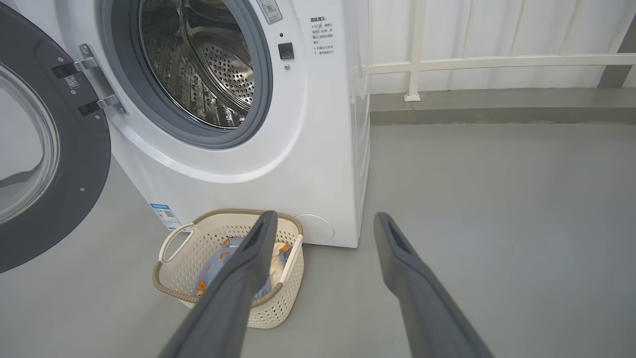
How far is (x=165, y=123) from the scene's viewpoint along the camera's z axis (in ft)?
1.66

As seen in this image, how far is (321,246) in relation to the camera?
0.62 meters

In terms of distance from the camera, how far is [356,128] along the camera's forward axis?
439 millimetres

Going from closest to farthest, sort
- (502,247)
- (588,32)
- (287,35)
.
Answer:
(287,35), (502,247), (588,32)

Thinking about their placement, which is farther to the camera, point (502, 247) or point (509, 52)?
point (509, 52)

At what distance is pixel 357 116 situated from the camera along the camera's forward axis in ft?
1.46

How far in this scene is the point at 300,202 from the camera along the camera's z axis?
1.757 ft

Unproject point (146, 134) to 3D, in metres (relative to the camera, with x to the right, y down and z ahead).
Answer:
(-0.369, -0.092, 0.536)

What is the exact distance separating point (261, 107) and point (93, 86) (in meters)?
0.33

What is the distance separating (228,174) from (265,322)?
308 mm

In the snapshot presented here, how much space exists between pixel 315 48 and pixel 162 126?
367 millimetres

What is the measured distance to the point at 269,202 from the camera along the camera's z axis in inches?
21.98

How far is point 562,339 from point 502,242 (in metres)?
0.21

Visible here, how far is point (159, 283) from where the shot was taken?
0.46 m

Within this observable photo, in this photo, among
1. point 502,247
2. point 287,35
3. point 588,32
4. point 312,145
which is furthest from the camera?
point 588,32

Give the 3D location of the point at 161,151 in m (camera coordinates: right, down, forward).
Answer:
(-0.350, -0.057, 0.559)

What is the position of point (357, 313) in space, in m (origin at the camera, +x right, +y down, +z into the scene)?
(0.081, 0.267, 0.483)

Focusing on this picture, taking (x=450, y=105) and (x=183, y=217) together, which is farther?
(x=450, y=105)

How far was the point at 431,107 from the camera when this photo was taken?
1.07 metres

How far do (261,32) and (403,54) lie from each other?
91.8 cm

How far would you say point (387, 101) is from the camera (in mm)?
1171

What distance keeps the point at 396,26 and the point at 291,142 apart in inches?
34.97

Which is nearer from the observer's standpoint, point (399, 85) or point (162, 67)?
point (162, 67)
